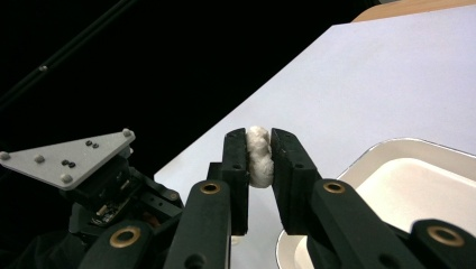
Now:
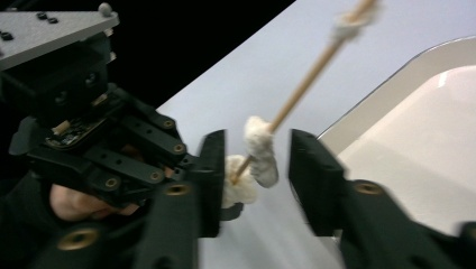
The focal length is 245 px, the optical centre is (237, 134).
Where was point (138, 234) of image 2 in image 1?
on the gripper
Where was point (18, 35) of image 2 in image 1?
[77, 162]
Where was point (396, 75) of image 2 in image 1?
[355, 164]
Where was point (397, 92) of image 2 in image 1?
[357, 177]
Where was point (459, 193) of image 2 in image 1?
out of view
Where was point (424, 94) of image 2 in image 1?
[377, 180]
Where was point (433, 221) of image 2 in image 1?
out of view
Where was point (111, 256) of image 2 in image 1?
on the gripper
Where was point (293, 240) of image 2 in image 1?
out of view
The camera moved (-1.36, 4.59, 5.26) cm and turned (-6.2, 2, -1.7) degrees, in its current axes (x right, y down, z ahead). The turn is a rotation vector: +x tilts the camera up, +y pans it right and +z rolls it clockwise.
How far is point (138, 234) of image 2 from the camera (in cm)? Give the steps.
Same point in image 1: it moves with the camera, so can't triangulate
Depth: about 6.3 cm
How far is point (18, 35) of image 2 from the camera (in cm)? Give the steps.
Same point in image 1: (77, 162)
Lens distortion: small
Corrected for the turn = (77, 162) rotated by (6.2, -2, 1.7) degrees = (65, 131)
Parallax in y = 131 - 35 = 96 px
Pixels from centre = 131 - 134 = -3 px
Depth = (focal length * move down - pixels from centre * move ahead) / parallax = (245 * 4.59 - (-3) * 5.26) / 96 = (1124.55 - (-15.78)) / 96 = 1140.33 / 96 = 11.9 cm
